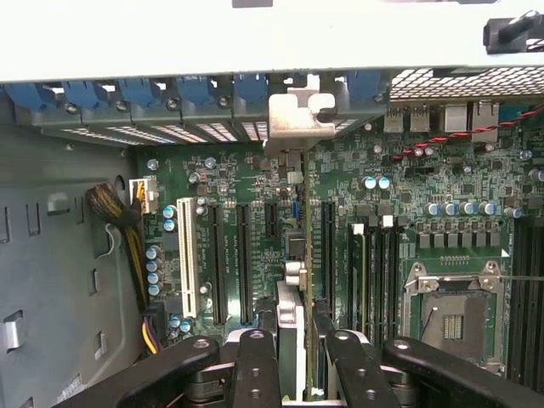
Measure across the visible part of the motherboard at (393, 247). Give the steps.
Actual size ≈ 28.7 cm
Endpoints: (147, 249), (537, 246)
Size in pixels = sqrt((537 - 147)^2 + (249 - 246)^2) = 390 px
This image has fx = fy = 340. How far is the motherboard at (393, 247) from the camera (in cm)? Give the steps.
Distance = focal length * actual size / size in pixels = 340 * 28.7 / 390 = 25.0 cm
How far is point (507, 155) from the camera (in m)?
0.24
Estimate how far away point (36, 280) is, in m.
0.15
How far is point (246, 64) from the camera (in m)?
0.09
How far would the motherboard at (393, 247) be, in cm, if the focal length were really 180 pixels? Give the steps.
Distance = focal length * actual size / size in pixels = 180 * 28.7 / 390 = 13.2 cm
